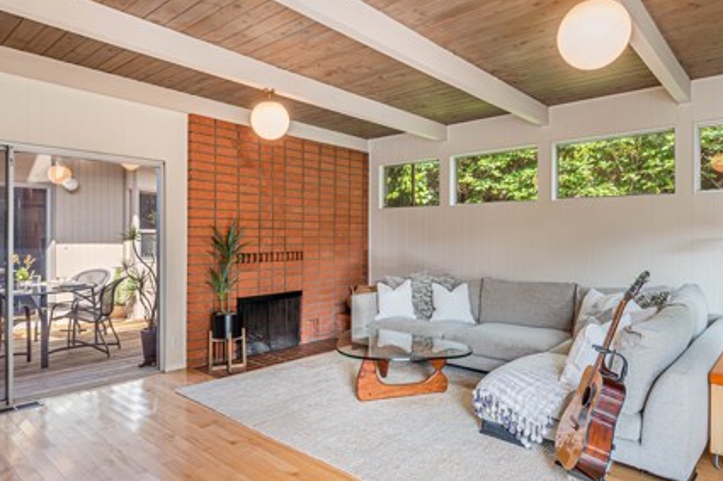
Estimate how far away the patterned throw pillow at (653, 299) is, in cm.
371.7
